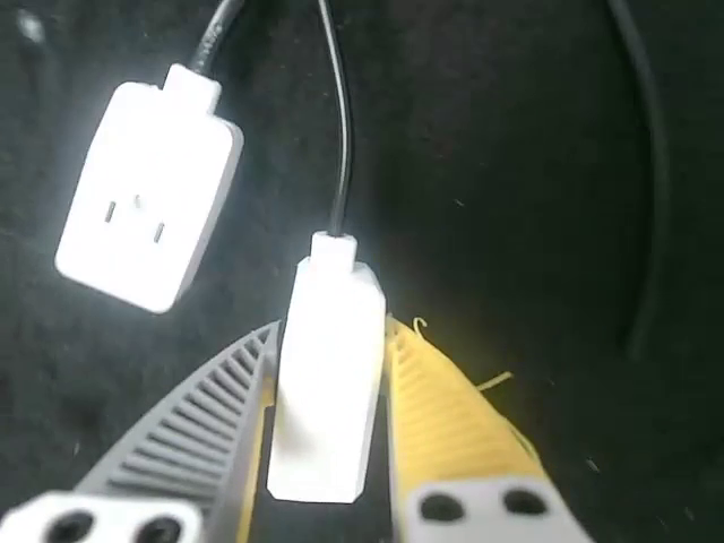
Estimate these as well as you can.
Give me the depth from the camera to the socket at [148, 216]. Approx. 12.0 centimeters
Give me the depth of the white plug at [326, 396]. Approx. 11.7 centimeters
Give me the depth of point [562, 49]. Approx. 12.3 centimeters
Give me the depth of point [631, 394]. Approx. 15.0 centimeters
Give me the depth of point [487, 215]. Approx. 13.5 centimeters
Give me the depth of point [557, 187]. Approx. 13.2 centimeters
